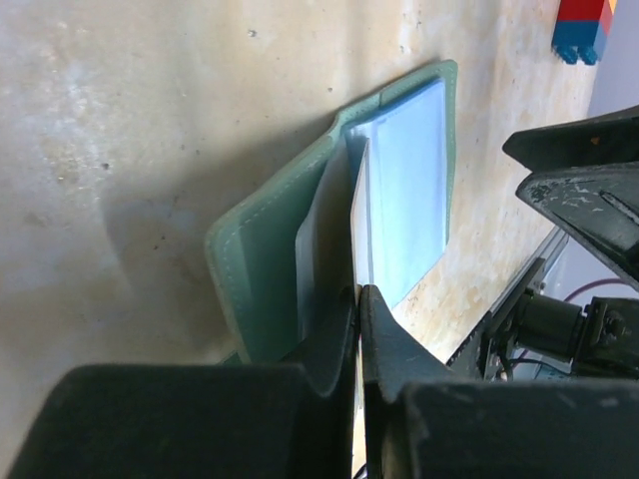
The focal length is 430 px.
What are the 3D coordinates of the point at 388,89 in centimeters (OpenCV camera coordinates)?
(2.7, -5.8, 16.5)

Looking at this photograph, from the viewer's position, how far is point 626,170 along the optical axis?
171mm

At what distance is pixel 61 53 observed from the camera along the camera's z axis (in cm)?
8.5

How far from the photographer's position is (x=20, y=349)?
0.306ft

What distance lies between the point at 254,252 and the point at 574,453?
0.100 m

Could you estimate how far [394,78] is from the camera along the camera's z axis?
17.3 centimetres

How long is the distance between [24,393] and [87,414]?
7.9 centimetres

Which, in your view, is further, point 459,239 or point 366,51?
point 459,239

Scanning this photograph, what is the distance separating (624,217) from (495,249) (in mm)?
177

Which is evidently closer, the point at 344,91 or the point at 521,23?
the point at 344,91

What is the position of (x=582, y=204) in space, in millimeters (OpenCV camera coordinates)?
(120, -16, 185)

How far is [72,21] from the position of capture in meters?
0.085

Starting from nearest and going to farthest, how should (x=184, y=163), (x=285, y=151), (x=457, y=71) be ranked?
(x=184, y=163), (x=285, y=151), (x=457, y=71)

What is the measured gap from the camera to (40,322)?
9.5cm

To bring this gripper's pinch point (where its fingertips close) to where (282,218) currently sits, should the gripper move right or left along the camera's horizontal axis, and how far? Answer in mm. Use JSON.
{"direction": "left", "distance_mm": 26}

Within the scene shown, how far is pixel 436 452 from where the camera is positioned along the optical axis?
30mm

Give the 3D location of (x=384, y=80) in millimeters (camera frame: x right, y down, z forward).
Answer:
(26, -63, 168)

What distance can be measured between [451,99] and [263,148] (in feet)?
0.410

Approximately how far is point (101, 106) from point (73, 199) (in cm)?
2.0

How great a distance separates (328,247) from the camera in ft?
0.502

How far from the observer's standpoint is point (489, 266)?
35.7cm

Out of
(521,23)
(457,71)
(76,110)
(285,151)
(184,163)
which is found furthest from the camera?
(521,23)

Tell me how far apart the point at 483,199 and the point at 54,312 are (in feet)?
0.885

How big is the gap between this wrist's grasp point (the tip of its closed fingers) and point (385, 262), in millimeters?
44

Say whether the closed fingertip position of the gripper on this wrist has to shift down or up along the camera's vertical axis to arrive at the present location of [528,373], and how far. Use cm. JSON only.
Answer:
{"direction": "down", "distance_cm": 13.1}

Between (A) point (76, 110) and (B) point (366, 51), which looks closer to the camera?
(A) point (76, 110)

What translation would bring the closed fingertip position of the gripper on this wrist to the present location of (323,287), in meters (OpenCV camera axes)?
(-0.013, -0.002, 0.003)
